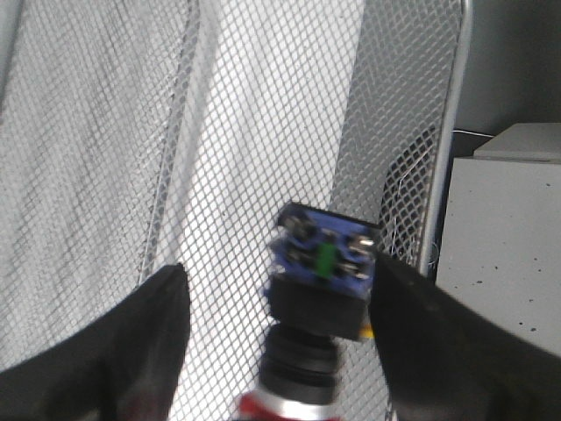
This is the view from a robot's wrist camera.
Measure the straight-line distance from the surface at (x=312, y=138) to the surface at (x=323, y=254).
approx. 14 cm
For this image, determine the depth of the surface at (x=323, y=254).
approx. 14 cm
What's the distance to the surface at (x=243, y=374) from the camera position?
approx. 26 cm
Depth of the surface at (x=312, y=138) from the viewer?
approx. 27 cm
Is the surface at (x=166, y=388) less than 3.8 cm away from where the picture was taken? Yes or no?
no
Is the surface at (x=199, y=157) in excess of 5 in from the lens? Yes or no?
yes
